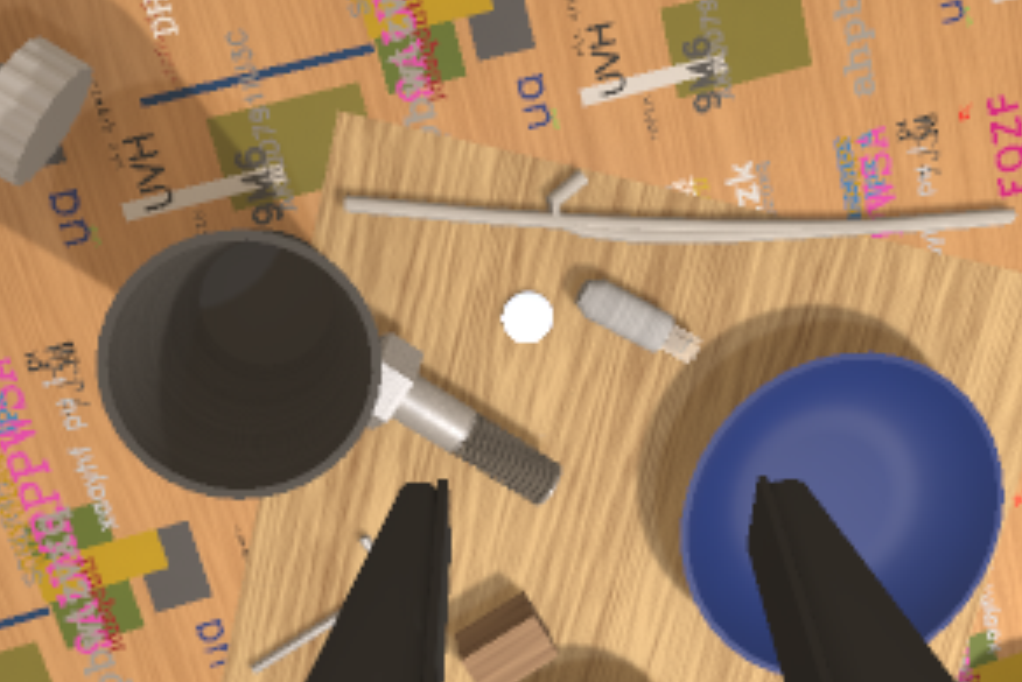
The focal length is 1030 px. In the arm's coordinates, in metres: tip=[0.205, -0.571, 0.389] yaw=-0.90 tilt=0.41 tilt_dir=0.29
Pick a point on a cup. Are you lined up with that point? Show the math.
Cup: pixel (239, 365)
Where the gripper would land: (409, 225)
Offset right in the picture ~ -0.066 m
Offset up in the picture ~ -0.051 m
Picture right, in the arm's axes = (cos(yaw), sin(yaw)) = (cos(-0.90), sin(-0.90)) = (0.622, -0.783)
Picture up, in the arm's axes = (-sin(yaw), cos(yaw)) = (0.783, 0.622)
Move = offset right * picture right + offset up * picture up = -0.066 * (0.622, -0.783) + (-0.051) * (0.783, 0.622) = (-0.081, 0.020) m
Goal = tip + move = (0.205, -0.571) + (-0.081, 0.020) = (0.124, -0.551) m
Distance to move = sqrt((-0.081)**2 + 0.020**2) = 0.083 m
Lined up (within 0.02 m)? 0.083 >= 0.02, so no
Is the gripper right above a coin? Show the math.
Coin: pixel (526, 316)
Where the gripper would land: (409, 225)
Offset right in the picture ~ 0.046 m
Offset up in the picture ~ -0.037 m
Picture right, in the arm's axes = (cos(yaw), sin(yaw)) = (cos(-0.90), sin(-0.90)) = (0.622, -0.783)
Picture up, in the arm's axes = (-sin(yaw), cos(yaw)) = (0.783, 0.622)
Move = offset right * picture right + offset up * picture up = 0.046 * (0.622, -0.783) + (-0.037) * (0.783, 0.622) = (0.000, -0.059) m
Goal = tip + move = (0.205, -0.571) + (0.000, -0.059) = (0.205, -0.630) m
Distance to move = sqrt(0.000**2 + (-0.059)**2) = 0.059 m
Lined up (within 0.02 m)? 0.059 >= 0.02, so no
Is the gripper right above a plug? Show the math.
Plug: pixel (635, 320)
Where the gripper would land: (409, 225)
Offset right in the picture ~ 0.088 m
Offset up in the picture ~ -0.039 m
Picture right, in the arm's axes = (cos(yaw), sin(yaw)) = (cos(-0.90), sin(-0.90)) = (0.622, -0.783)
Picture up, in the arm's axes = (-sin(yaw), cos(yaw)) = (0.783, 0.622)
Move = offset right * picture right + offset up * picture up = 0.088 * (0.622, -0.783) + (-0.039) * (0.783, 0.622) = (0.024, -0.093) m
Goal = tip + move = (0.205, -0.571) + (0.024, -0.093) = (0.229, -0.664) m
Distance to move = sqrt(0.024**2 + (-0.093)**2) = 0.096 m
Lined up (within 0.02 m)? 0.096 >= 0.02, so no
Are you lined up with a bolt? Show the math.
Bolt: pixel (456, 424)
Where the gripper would land: (409, 225)
Offset right in the picture ~ 0.015 m
Offset up in the picture ~ -0.074 m
Picture right, in the arm's axes = (cos(yaw), sin(yaw)) = (cos(-0.90), sin(-0.90)) = (0.622, -0.783)
Picture up, in the arm's axes = (-sin(yaw), cos(yaw)) = (0.783, 0.622)
Move = offset right * picture right + offset up * picture up = 0.015 * (0.622, -0.783) + (-0.074) * (0.783, 0.622) = (-0.049, -0.058) m
Goal = tip + move = (0.205, -0.571) + (-0.049, -0.058) = (0.156, -0.629) m
Distance to move = sqrt((-0.049)**2 + (-0.058)**2) = 0.076 m
Lined up (within 0.02 m)? 0.076 >= 0.02, so no
